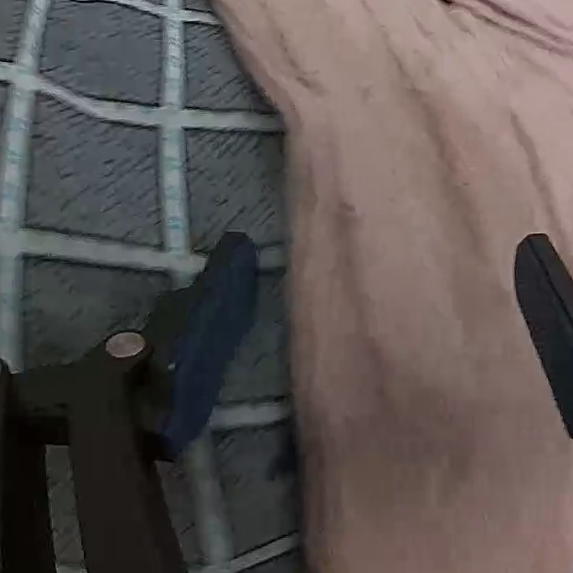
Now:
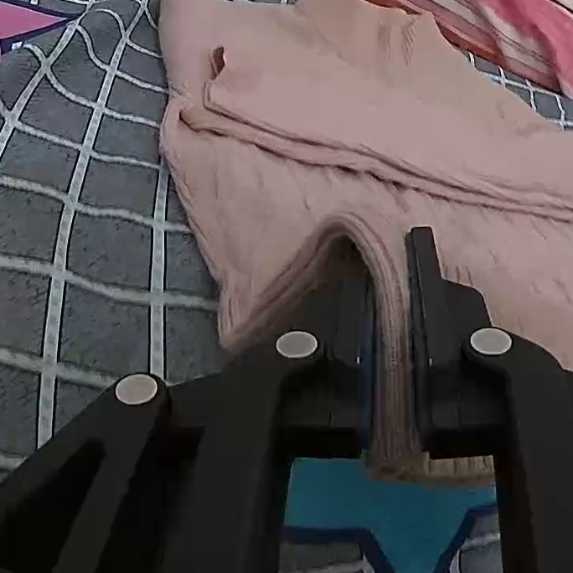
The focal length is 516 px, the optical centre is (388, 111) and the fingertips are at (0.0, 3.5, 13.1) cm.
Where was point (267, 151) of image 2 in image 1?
out of view
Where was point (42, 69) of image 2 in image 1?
out of view
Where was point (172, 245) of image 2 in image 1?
[193, 41]
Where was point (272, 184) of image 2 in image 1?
out of view
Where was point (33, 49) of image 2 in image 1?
out of view
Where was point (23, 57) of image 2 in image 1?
out of view
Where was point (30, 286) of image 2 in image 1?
out of view
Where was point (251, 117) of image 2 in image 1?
out of view
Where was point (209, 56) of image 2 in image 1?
out of view
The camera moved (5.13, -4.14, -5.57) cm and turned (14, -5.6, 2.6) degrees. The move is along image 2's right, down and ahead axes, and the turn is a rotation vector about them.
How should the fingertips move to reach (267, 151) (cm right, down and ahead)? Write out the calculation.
Same point in image 1: out of view, so can't triangulate
Depth ≈ 28.8 cm
Right of the camera ≈ -6.9 cm
Down from the camera ≈ 2.3 cm
From the fingertips = (right, down, depth) - fingertips = (-6.9, 2.3, 28.8) - (0.0, 3.5, 13.1) = (-6.9, -1.2, 15.7) cm
Between the fingers? no
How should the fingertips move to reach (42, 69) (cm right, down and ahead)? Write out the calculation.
Same point in image 1: out of view, so can't triangulate
Depth ≈ 22.6 cm
Right of the camera ≈ -18.1 cm
Down from the camera ≈ -2.2 cm
From the fingertips = (right, down, depth) - fingertips = (-18.1, -2.2, 22.6) - (0.0, 3.5, 13.1) = (-18.1, -5.7, 9.5) cm
Between the fingers? no
